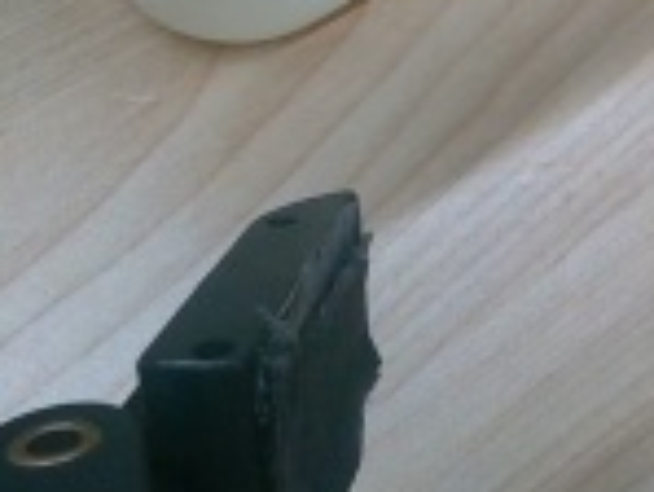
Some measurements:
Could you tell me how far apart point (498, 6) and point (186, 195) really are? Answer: 2.8 inches.
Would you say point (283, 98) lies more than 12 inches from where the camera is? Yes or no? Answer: No.
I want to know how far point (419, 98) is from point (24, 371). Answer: 3.3 inches.
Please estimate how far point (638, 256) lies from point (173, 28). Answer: 4.0 inches.
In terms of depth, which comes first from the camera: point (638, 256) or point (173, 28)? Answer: Point (638, 256).
